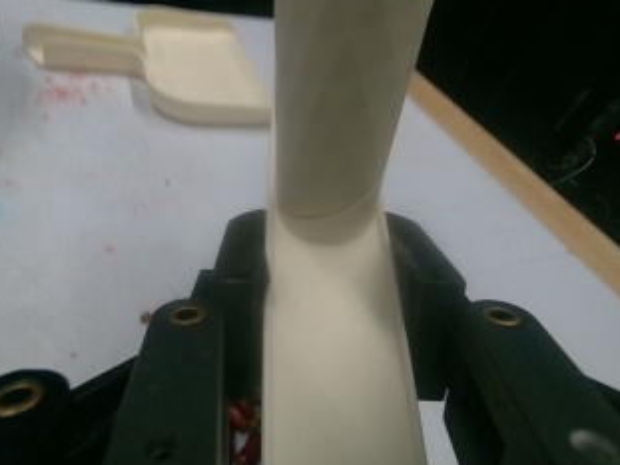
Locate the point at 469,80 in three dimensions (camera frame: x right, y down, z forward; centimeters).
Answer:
(51.1, -48.8, 142.6)

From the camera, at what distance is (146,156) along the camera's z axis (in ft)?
0.90

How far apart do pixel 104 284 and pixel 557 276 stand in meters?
0.29

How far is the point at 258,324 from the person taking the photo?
80mm

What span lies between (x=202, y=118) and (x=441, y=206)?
188 mm

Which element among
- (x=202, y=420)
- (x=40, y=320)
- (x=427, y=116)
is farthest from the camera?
(x=427, y=116)

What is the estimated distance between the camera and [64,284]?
193 millimetres

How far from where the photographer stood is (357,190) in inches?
3.81

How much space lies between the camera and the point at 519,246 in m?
0.32

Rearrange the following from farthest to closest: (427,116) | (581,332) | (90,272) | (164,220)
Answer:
1. (427,116)
2. (581,332)
3. (164,220)
4. (90,272)

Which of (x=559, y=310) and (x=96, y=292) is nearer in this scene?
(x=96, y=292)

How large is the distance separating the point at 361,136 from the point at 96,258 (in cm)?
17.2

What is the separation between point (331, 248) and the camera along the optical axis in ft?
0.31

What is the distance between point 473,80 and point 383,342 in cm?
152.9

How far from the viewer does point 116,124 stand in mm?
289

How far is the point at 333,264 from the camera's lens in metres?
0.09

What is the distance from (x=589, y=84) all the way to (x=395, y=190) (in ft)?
4.91

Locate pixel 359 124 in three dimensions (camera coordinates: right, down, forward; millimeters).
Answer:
(9, -20, 82)

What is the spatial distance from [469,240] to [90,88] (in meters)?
0.29

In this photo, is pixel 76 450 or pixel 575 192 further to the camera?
pixel 575 192

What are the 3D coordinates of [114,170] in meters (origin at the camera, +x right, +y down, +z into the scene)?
(-0.119, -0.038, 0.257)

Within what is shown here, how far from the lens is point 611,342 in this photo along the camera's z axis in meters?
0.28

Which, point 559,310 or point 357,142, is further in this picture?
point 559,310
